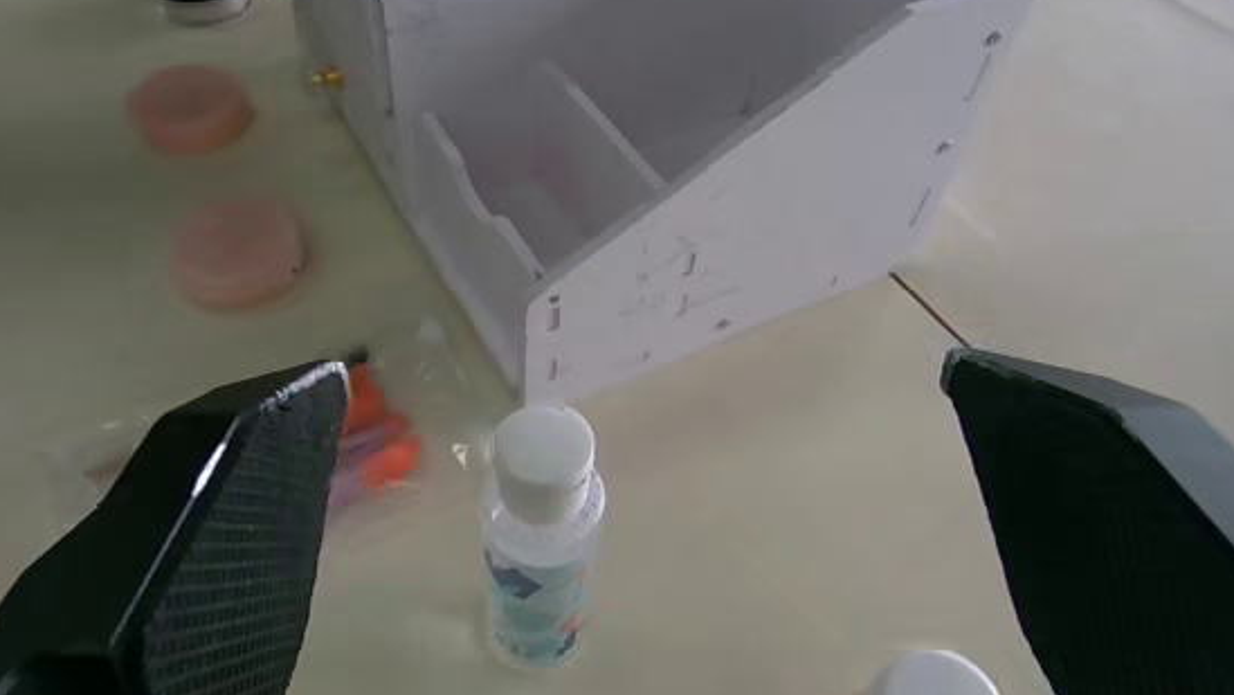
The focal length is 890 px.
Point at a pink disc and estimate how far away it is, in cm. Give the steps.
Position in the image: (241, 246)
Opposite edges: (174, 253), (304, 253)
Span in the image = 304 - 174 = 130 px
Actual span ≈ 5.4 cm
Depth = focal length × actual span / span in the image = 890 × 5.4 / 130 = 37.0 cm
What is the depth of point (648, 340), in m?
0.325
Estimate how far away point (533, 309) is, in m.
0.280
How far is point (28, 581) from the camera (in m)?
0.061
